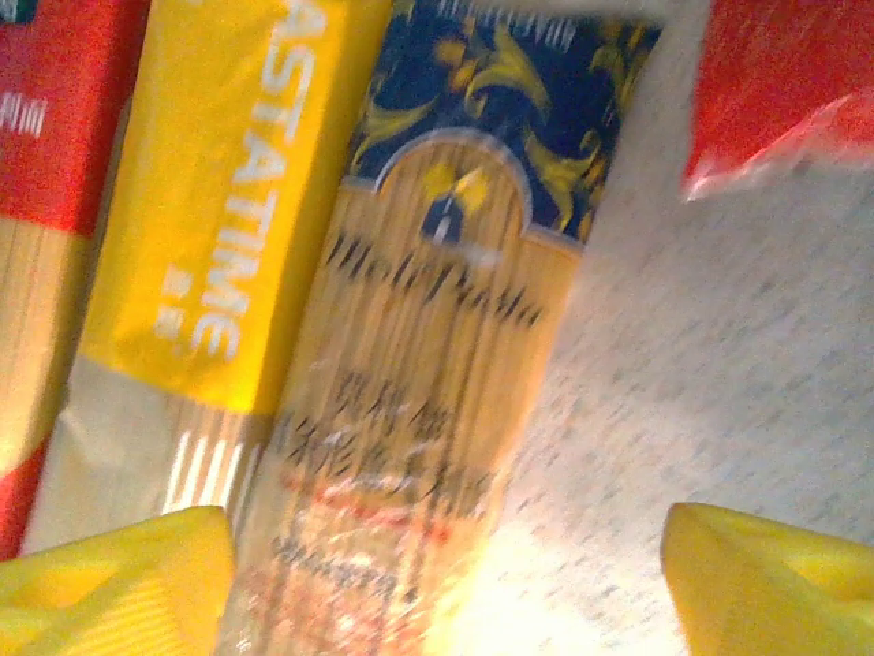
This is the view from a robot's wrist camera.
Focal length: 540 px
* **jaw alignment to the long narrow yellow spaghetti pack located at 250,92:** 6.0 centimeters to the left, 6.6 centimeters up
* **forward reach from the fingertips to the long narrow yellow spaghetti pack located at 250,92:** 11.2 centimeters
